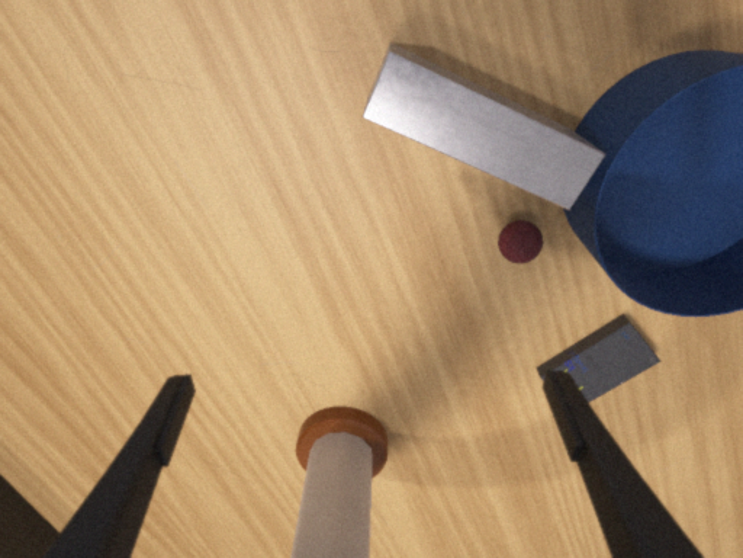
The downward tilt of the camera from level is 62°.
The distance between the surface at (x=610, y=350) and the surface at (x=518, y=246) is 140 mm.
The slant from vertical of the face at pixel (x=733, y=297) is 0°.
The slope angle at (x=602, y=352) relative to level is 0°.
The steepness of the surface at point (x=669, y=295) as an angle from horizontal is 90°.
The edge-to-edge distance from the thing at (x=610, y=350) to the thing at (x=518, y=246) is 103 mm.
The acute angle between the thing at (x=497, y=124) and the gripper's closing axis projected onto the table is 24°.
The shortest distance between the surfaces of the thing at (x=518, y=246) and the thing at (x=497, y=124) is 32 mm.
